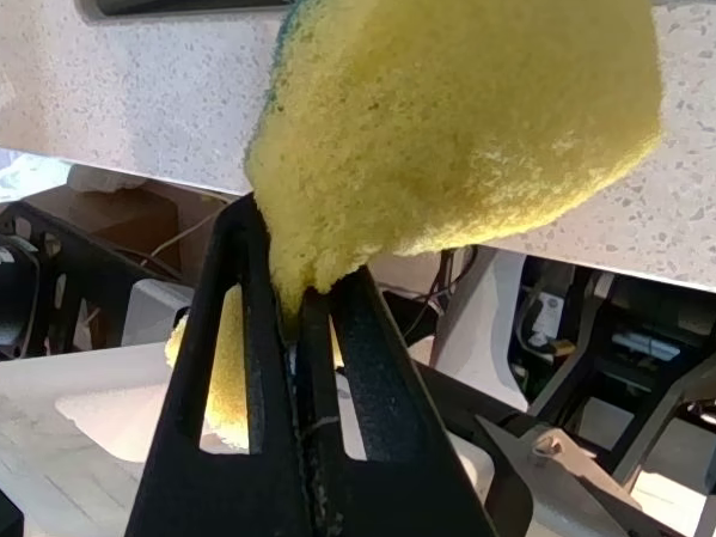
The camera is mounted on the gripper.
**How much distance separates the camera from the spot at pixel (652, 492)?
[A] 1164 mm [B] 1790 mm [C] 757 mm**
A

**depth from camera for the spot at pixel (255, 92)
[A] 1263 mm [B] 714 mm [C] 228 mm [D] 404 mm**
D

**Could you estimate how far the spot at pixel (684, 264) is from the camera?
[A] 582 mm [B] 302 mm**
B

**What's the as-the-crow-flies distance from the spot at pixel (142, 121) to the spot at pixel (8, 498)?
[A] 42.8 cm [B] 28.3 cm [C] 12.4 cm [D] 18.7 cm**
B

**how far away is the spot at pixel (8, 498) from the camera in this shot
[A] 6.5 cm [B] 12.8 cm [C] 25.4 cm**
C

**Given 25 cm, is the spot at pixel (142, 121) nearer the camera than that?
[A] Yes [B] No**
B

